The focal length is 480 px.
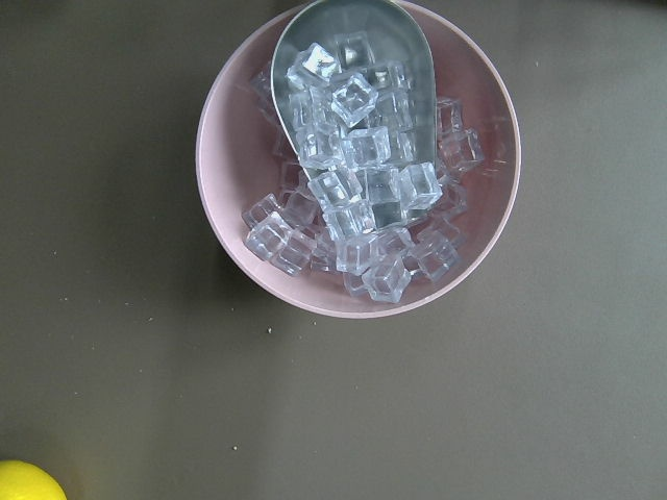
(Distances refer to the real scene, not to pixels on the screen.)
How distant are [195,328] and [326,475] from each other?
0.159 m

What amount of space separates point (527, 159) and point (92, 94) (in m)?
0.359

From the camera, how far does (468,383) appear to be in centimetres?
38.4

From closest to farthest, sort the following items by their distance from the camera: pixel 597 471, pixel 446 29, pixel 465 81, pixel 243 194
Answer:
pixel 446 29 < pixel 465 81 < pixel 243 194 < pixel 597 471

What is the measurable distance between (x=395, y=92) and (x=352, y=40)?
41 millimetres

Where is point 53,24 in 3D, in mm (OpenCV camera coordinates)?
(-235, -187, 401)

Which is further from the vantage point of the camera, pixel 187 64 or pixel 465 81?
pixel 187 64

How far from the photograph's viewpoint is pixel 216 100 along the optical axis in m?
0.301

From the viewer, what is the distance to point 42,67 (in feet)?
1.315

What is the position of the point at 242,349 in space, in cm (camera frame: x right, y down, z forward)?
(-7.5, 8.2, 39.2)

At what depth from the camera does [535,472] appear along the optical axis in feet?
1.248

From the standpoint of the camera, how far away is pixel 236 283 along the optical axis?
393 millimetres

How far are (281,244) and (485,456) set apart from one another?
0.772 feet

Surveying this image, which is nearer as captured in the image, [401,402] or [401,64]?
[401,64]

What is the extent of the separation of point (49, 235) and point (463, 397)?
36.3 centimetres

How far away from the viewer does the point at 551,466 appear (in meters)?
0.380

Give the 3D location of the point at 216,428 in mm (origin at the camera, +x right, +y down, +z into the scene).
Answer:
(-96, 147, 392)

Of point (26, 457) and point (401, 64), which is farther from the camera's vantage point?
point (26, 457)

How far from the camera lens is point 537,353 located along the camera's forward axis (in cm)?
38.1

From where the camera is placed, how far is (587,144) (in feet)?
1.249

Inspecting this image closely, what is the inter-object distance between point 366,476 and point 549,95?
338 mm

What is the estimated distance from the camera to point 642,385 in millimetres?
377

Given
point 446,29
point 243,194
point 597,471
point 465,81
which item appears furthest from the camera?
point 597,471
